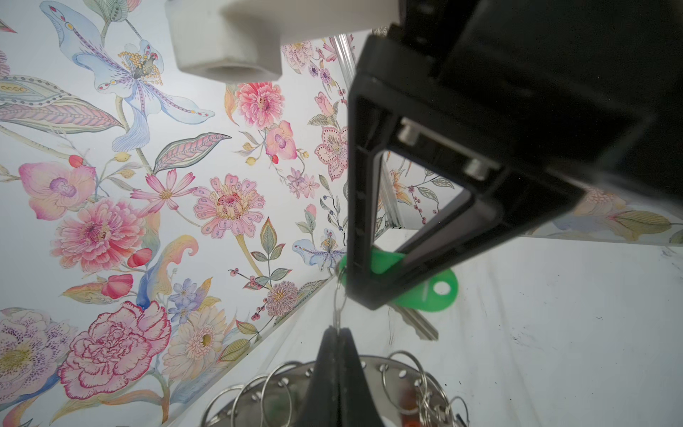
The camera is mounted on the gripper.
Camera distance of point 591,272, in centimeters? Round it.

39 centimeters

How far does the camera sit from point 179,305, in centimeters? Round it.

49 centimeters

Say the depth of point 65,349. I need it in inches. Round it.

15 inches

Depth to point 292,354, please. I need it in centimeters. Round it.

47 centimeters

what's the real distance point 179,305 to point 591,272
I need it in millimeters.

745 millimeters

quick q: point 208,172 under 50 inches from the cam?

Yes

